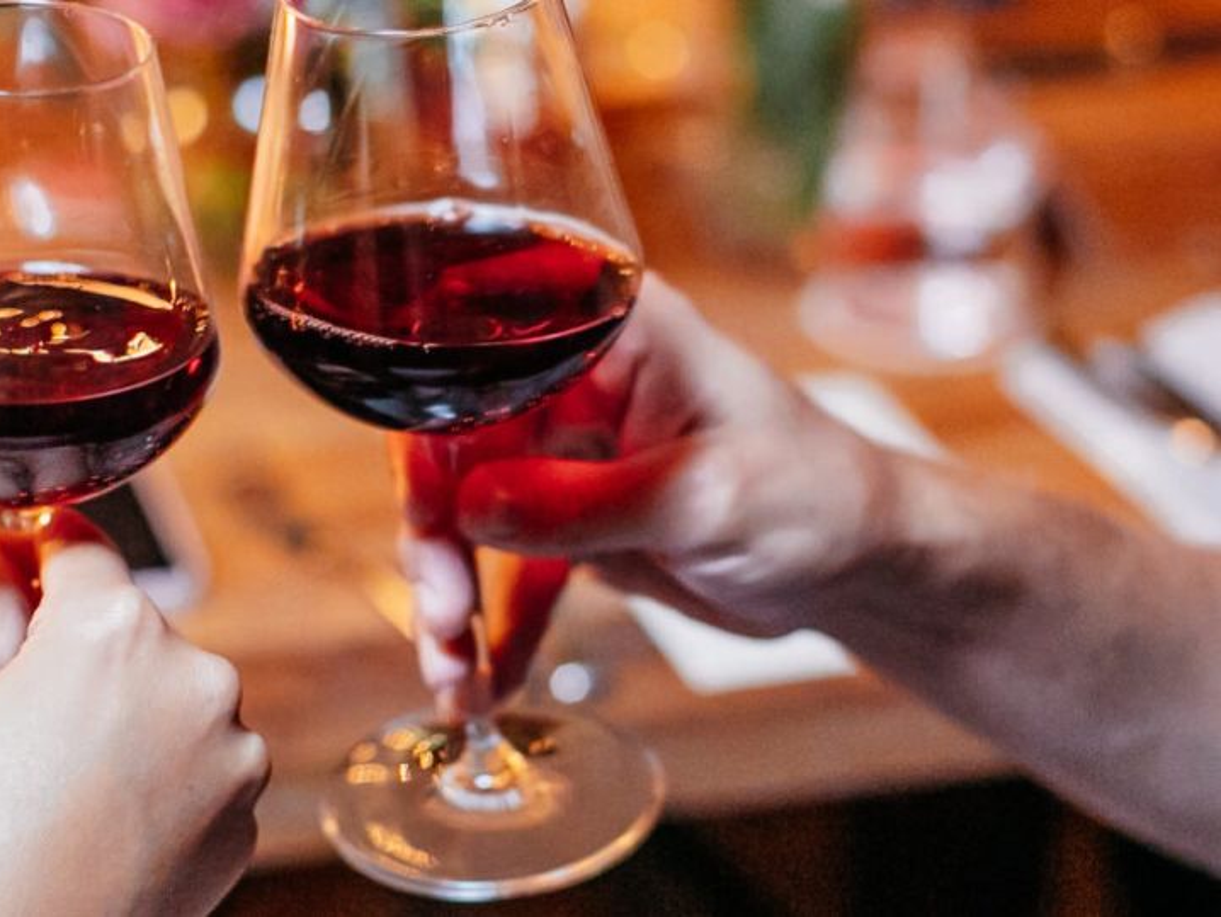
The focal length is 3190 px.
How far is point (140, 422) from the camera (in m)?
0.617
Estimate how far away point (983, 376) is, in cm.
97.2
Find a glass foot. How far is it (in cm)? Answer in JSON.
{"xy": [492, 824], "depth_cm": 71.4}
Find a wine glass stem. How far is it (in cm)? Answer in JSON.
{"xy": [477, 700], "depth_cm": 71.5}
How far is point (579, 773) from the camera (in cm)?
73.7
